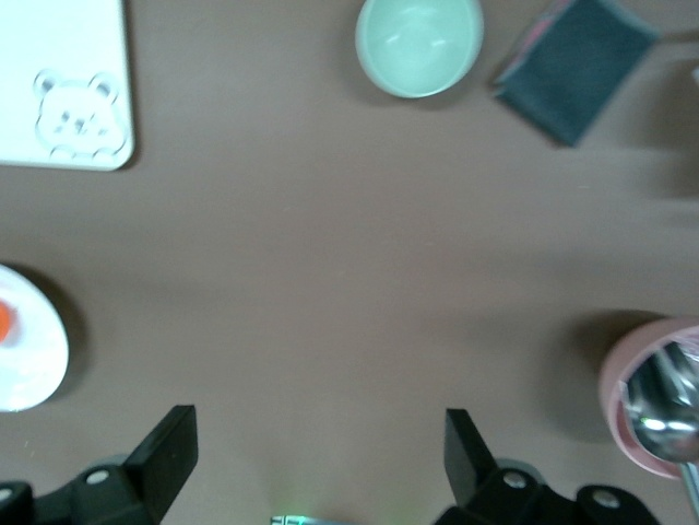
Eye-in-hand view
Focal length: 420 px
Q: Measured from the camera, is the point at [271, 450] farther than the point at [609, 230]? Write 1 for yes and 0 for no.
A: 1
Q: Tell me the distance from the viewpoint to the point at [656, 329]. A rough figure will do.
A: 48 centimeters
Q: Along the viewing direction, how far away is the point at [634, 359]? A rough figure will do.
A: 47 centimeters
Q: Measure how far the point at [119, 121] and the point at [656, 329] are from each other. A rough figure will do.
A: 68 centimeters
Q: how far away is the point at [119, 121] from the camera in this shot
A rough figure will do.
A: 52 centimeters
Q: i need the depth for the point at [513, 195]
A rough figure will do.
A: 51 centimeters
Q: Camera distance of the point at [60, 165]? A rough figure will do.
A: 54 centimeters
